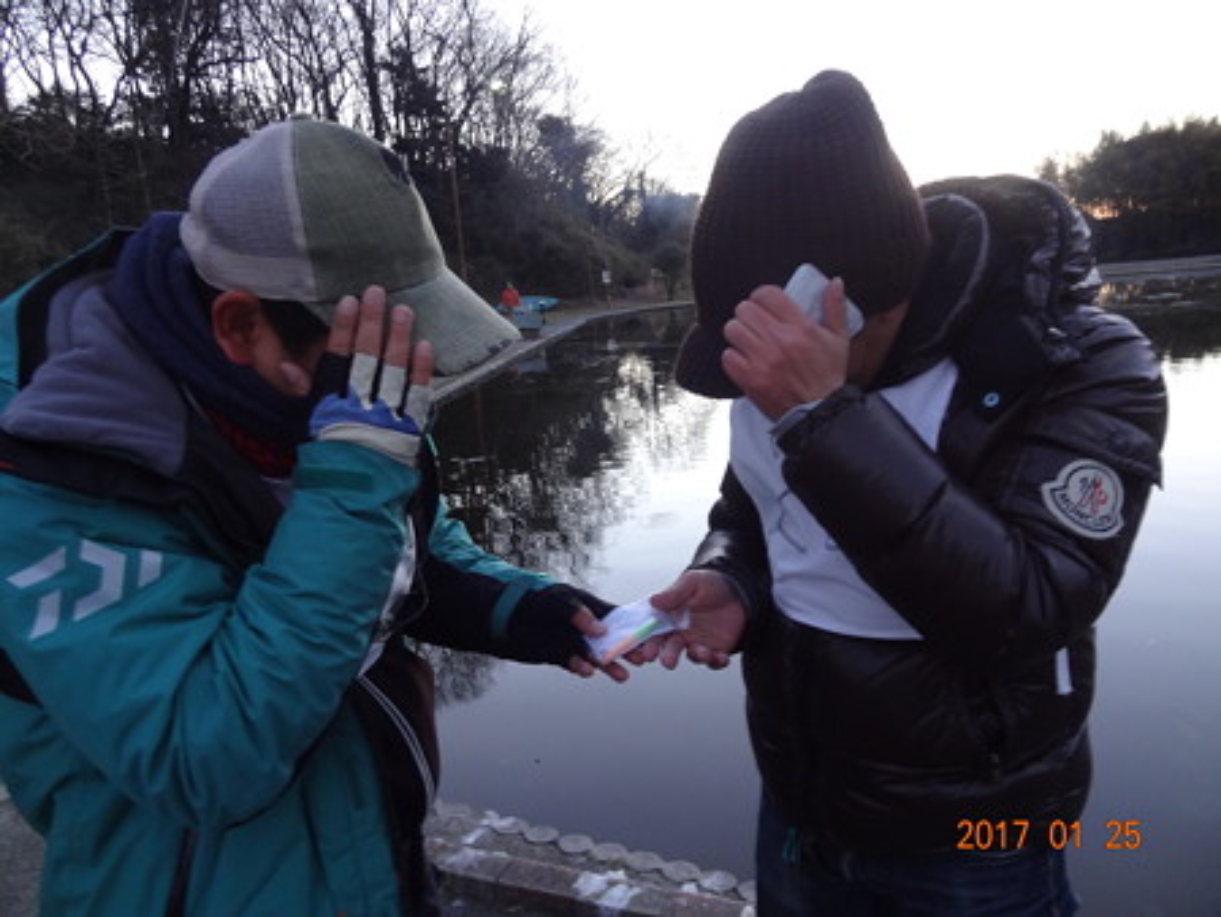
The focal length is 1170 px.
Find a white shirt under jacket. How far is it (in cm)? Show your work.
Position in the image: (801, 533)
Edge pixels: (804, 622), (883, 389)
Span in pixels = sqrt((883 - 804)^2 + (622 - 389)^2) = 246 px
Physical span ≈ 26.4 cm
Distance from the camera = focal length * physical span / span in pixels = 1170 * 26.4 / 246 = 125.6 cm
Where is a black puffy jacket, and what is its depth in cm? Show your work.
Position in the image: (961, 546)
Edge pixels: (875, 850), (1054, 193)
Span in pixels = sqrt((1054 - 875)^2 + (850 - 193)^2) = 681 px
Physical span ≈ 66.2 cm
Distance from the camera = focal length * physical span / span in pixels = 1170 * 66.2 / 681 = 113.7 cm
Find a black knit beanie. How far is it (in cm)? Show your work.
Position in the image: (801, 215)
Edge pixels: (676, 375), (875, 109)
Span in pixels = sqrt((875 - 676)^2 + (375 - 109)^2) = 332 px
Physical span ≈ 32.5 cm
Distance from the camera = focal length * physical span / span in pixels = 1170 * 32.5 / 332 = 114.5 cm
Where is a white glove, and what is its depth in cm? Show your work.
Position in the image: (373, 408)
Edge pixels: (318, 373), (421, 430)
Span in pixels = sqrt((421 - 318)^2 + (430 - 373)^2) = 118 px
Physical span ≈ 10.4 cm
Distance from the camera = focal length * physical span / span in pixels = 1170 * 10.4 / 118 = 103.1 cm
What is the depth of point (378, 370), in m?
1.032
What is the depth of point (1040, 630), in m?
1.074
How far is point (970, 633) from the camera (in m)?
1.075
